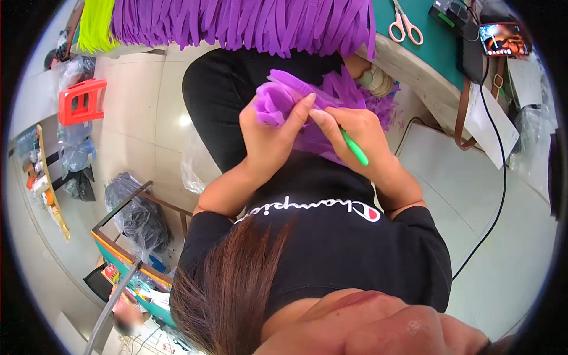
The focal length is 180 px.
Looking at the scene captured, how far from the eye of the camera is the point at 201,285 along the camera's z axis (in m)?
0.177

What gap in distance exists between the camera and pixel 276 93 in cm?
16.3

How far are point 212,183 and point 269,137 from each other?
18.7 cm

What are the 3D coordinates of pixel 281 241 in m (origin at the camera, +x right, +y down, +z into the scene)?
(-0.005, 0.082, 0.211)

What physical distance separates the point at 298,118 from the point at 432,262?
0.242 metres

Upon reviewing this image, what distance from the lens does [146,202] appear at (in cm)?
121.2

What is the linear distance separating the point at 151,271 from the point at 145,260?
88.8cm

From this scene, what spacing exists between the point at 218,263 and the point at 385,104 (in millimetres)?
879

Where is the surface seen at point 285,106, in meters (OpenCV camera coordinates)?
(0.000, -0.071, 0.185)

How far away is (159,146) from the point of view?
1.151 meters

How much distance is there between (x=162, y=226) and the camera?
131.8cm

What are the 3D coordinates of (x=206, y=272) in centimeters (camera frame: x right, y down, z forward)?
(-9.9, 12.3, 18.8)

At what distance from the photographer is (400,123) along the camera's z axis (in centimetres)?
91.8

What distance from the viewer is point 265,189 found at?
1.327 feet

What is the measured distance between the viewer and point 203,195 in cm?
34.3

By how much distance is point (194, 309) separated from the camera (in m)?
0.152
